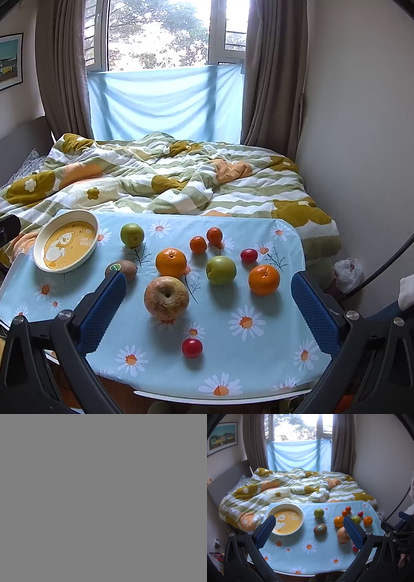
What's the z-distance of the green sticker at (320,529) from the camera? I'd estimate 31.4 cm.
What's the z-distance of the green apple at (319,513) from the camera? I'd estimate 38.2 cm.
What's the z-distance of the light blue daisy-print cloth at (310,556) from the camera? I'd estimate 24.2 cm.
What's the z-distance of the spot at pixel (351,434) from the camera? I'd estimate 100.0 cm.
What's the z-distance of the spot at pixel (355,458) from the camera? I'd estimate 117.8 cm.
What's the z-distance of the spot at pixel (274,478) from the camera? I'd estimate 93.3 cm.
